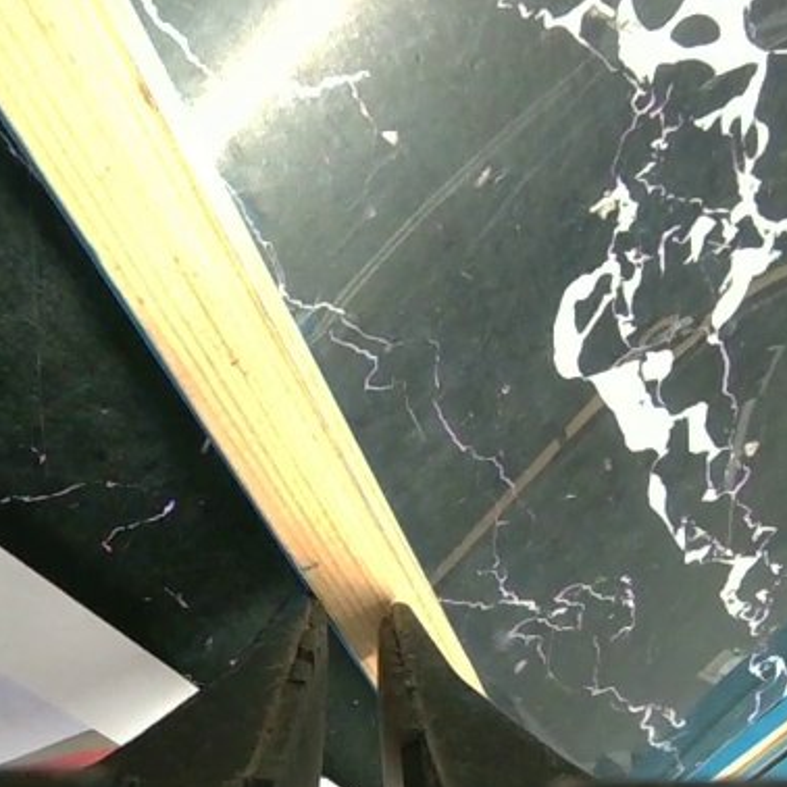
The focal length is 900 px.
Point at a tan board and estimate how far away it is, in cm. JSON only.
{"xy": [57, 51], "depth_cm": 10.0}
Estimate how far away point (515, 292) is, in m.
0.153
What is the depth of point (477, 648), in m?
0.196
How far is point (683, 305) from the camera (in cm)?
17.2
